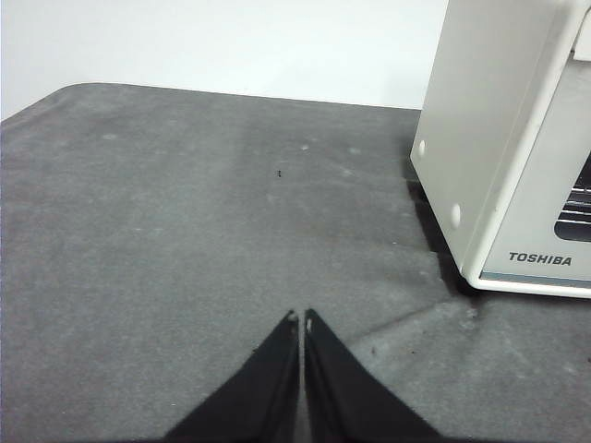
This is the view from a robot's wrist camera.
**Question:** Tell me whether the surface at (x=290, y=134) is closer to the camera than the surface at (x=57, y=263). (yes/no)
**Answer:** No.

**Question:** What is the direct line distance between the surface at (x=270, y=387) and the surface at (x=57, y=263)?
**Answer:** About 28.9 cm.

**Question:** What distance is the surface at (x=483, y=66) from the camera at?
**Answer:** About 28.4 cm.

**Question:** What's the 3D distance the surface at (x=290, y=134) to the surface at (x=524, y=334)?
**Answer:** About 37.5 cm.

